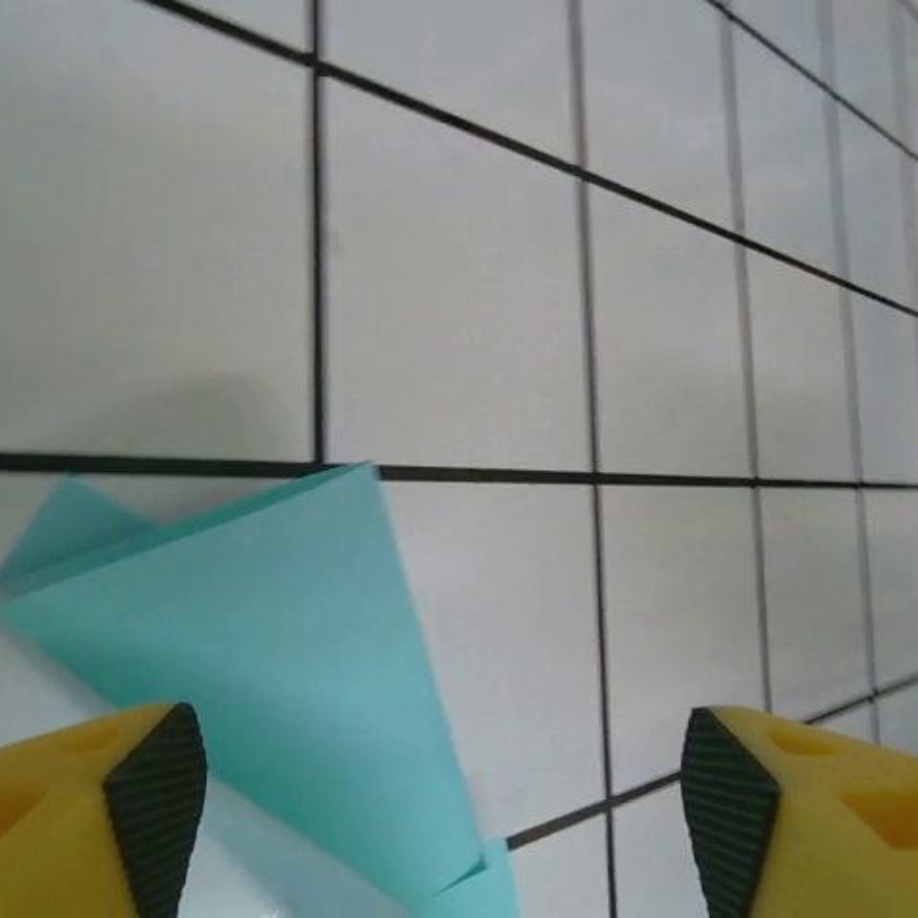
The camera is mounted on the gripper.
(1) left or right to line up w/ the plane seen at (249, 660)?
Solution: left
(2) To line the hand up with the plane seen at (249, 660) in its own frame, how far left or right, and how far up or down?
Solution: 3.5 cm left, 2.2 cm down
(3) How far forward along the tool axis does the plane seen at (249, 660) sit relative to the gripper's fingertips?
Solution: 4.0 cm
